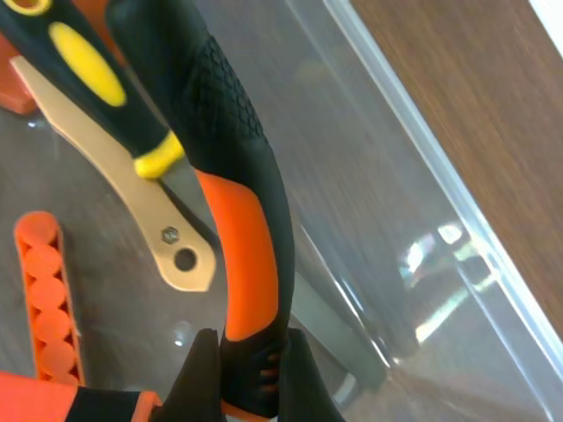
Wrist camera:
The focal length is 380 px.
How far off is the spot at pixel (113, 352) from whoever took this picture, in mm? 169mm
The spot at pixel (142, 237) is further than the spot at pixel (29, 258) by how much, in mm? 40mm
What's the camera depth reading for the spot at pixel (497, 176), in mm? 257mm
